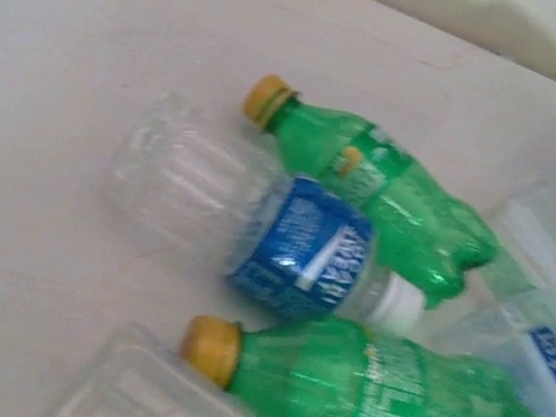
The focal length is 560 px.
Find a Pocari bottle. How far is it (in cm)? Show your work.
Location: (285, 241)
Endpoints: (131, 137), (412, 325)
Span in the image = sqrt((412 - 131)**2 + (325 - 137)**2) = 338 px
Actual span ~ 15.9 cm
Depth = focal length * actual span / span in the image = 560 * 15.9 / 338 = 26.3 cm
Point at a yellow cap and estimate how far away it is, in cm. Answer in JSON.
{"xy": [210, 347], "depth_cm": 21.2}
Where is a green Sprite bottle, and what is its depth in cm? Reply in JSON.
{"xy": [382, 403], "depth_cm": 21.3}
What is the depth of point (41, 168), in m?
0.28
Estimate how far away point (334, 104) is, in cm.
40.2
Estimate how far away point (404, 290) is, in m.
0.27
